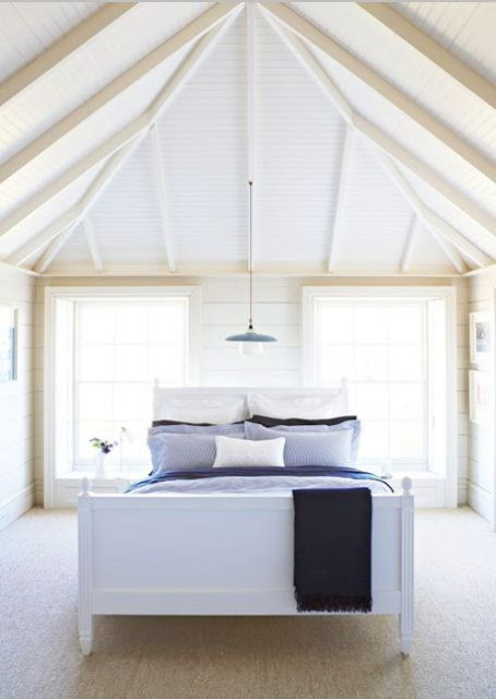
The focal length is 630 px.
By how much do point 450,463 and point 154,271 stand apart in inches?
134

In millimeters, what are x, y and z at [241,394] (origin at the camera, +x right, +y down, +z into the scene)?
(-55, 413, 5777)

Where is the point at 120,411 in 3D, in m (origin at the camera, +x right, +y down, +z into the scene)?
(-1.35, 0.65, 6.72)

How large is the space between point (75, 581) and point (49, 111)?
3032 mm

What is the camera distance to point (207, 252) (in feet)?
20.0

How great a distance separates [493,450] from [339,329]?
1.99 metres

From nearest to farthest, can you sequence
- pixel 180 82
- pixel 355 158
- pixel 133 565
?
pixel 133 565 < pixel 180 82 < pixel 355 158

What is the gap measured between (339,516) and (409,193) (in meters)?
3.05

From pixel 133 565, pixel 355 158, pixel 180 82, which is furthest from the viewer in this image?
pixel 355 158

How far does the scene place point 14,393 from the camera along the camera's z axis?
5.71 meters

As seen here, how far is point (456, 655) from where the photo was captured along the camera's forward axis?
3.27 m

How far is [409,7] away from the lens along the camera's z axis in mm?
3205

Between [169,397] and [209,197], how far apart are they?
1806 millimetres

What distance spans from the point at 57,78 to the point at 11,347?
2834mm

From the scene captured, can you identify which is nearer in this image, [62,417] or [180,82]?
[180,82]

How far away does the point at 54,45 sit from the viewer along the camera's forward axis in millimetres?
3281

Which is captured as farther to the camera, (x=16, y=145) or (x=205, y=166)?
(x=205, y=166)

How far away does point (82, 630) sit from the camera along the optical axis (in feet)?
10.7

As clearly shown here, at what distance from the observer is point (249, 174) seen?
17.1 ft

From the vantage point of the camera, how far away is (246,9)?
13.2ft

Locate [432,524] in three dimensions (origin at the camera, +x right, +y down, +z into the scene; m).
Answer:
(1.62, 1.54, 5.58)

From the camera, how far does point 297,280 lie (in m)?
6.29
